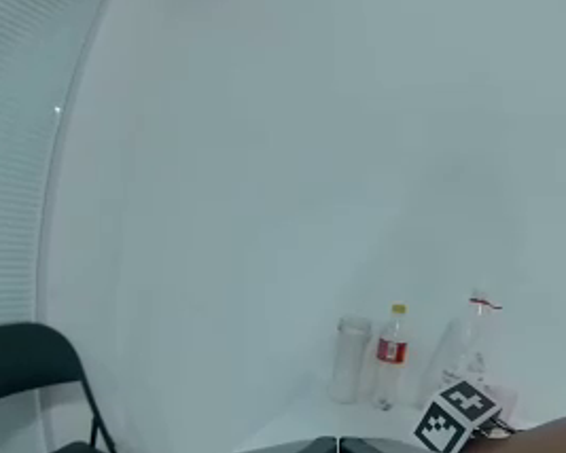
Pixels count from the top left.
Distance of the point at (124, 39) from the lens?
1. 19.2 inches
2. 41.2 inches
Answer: 2
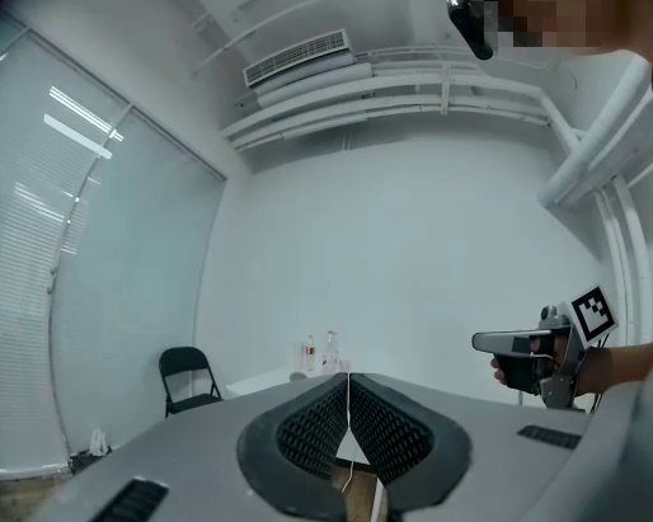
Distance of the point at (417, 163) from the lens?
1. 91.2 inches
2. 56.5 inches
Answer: 2
